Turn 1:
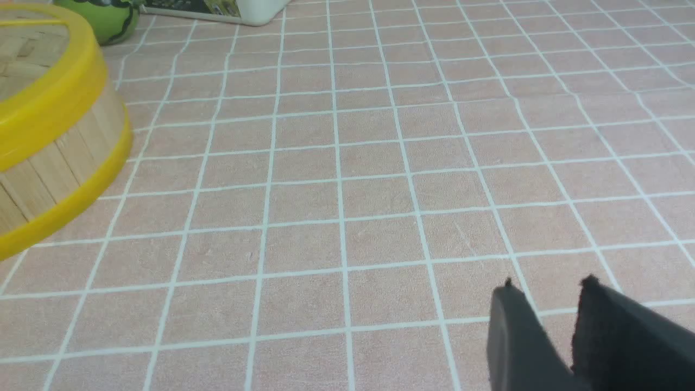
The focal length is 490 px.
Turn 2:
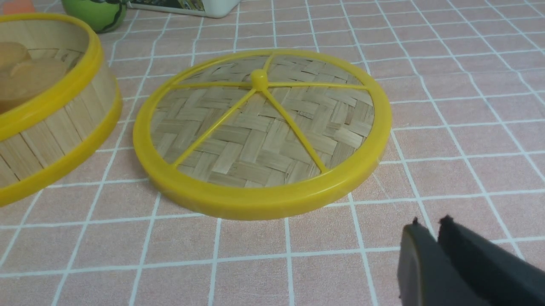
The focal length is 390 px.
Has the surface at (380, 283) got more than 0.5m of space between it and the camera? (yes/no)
No.
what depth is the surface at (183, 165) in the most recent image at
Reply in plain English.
Seen from the camera, the surface at (183, 165) in the most recent image lies at a depth of 0.299m.
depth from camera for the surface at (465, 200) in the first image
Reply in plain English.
Along the camera's viewing axis, the surface at (465, 200) in the first image is 0.325m out.
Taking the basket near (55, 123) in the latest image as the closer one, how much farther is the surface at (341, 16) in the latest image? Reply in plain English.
Seen from the camera, the surface at (341, 16) in the latest image lies further off than the basket near (55, 123) in the latest image by about 0.204m.
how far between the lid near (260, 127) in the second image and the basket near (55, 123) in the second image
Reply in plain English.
The direct distance between the lid near (260, 127) in the second image and the basket near (55, 123) in the second image works out to 0.165m.
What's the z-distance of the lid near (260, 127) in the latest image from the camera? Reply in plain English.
The distance from the camera to the lid near (260, 127) in the latest image comes out to 0.318m.
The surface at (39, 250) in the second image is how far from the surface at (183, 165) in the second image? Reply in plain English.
The estimated distance from the surface at (39, 250) in the second image to the surface at (183, 165) in the second image is 0.118m.
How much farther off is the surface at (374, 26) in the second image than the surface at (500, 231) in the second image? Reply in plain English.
The depth offset of the surface at (374, 26) in the second image relative to the surface at (500, 231) in the second image is 0.227m.
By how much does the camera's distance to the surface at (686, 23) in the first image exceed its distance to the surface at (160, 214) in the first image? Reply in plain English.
From the camera, the surface at (686, 23) in the first image is more distant than the surface at (160, 214) in the first image by 0.158m.
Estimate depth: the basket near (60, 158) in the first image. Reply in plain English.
In camera coordinates, the basket near (60, 158) in the first image has a depth of 0.314m.
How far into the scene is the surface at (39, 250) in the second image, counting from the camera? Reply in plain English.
Along the camera's viewing axis, the surface at (39, 250) in the second image is 0.278m out.
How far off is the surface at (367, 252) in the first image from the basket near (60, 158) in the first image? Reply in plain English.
From the basket near (60, 158) in the first image to the surface at (367, 252) in the first image it is 0.204m.
